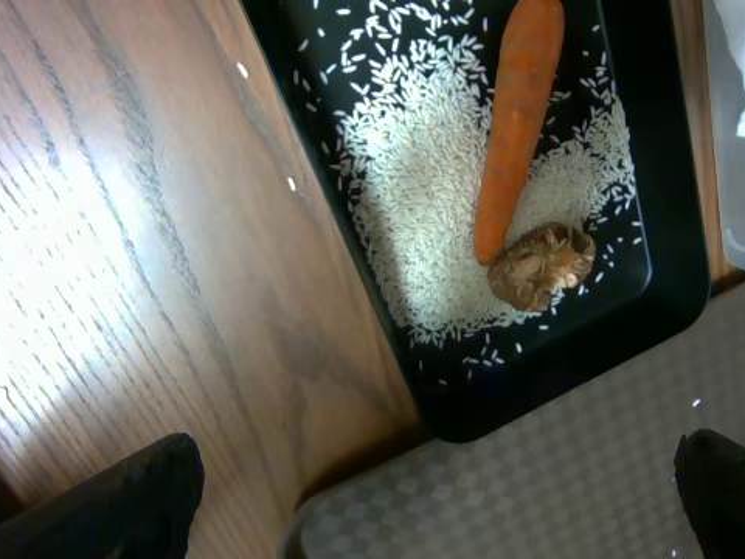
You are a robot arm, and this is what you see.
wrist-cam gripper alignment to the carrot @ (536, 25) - 0.044 metres right and 0.076 metres up.
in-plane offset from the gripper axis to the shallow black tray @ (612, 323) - 0.111 metres right and 0.096 metres down.
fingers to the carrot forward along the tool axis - 0.192 metres.
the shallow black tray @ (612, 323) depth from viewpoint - 0.326 metres.
